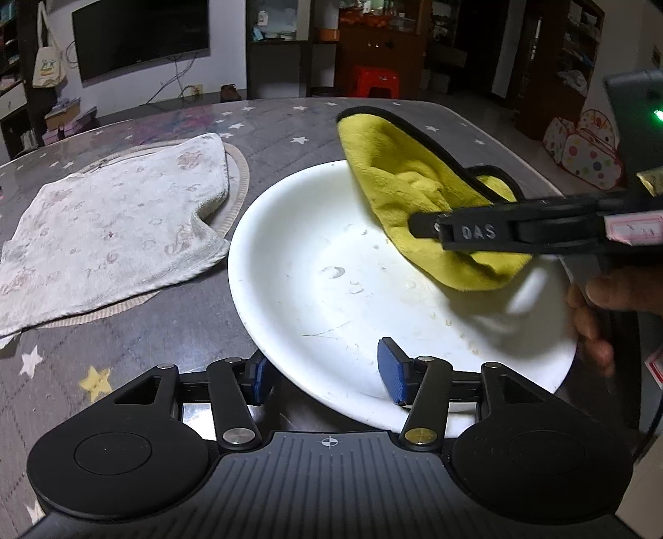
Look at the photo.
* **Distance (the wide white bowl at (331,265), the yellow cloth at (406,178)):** 9.2 cm.
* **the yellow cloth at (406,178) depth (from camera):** 23.0 cm.
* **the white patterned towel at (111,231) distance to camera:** 23.6 cm.
